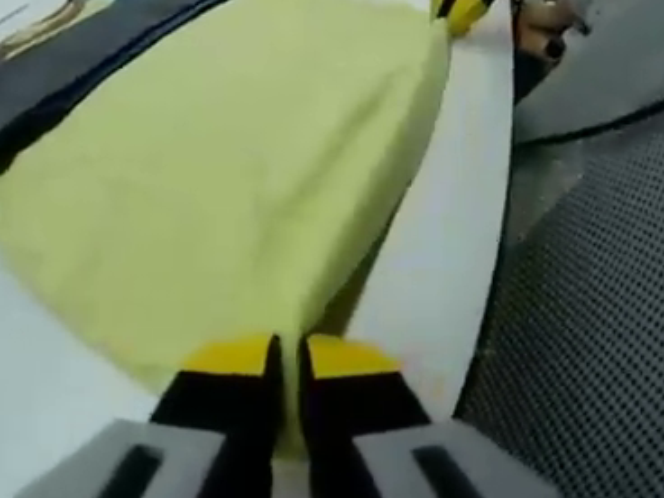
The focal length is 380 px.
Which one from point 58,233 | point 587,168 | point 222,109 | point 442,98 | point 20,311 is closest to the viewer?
point 20,311

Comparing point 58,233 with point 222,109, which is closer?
point 58,233

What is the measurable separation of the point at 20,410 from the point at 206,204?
12.8 cm

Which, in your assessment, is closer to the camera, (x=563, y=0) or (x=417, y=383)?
(x=417, y=383)

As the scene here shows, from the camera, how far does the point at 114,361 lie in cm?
12.7

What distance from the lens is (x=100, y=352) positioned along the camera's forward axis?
127mm

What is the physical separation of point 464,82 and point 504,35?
0.14 meters

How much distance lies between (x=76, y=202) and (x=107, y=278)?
51mm

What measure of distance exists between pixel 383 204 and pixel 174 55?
7.64 inches

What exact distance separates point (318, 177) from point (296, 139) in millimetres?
30

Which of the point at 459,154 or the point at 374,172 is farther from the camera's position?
the point at 459,154

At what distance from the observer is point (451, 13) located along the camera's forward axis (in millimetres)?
276

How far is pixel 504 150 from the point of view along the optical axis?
216 mm

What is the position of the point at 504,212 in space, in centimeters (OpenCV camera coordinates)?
(9.3, -1.6, 19.1)

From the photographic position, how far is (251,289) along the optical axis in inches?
5.76

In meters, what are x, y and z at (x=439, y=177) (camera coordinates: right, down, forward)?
(0.058, -0.036, 0.197)

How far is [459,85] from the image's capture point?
0.25 m

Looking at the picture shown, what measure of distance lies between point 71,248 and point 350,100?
0.567 ft

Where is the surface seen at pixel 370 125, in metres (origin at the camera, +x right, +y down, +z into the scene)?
(0.022, -0.067, 0.203)

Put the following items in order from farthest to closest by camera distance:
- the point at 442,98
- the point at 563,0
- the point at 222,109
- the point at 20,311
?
the point at 563,0 → the point at 442,98 → the point at 222,109 → the point at 20,311

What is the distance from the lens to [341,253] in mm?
156

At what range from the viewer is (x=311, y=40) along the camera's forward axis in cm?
26.1

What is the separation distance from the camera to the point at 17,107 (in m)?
0.18
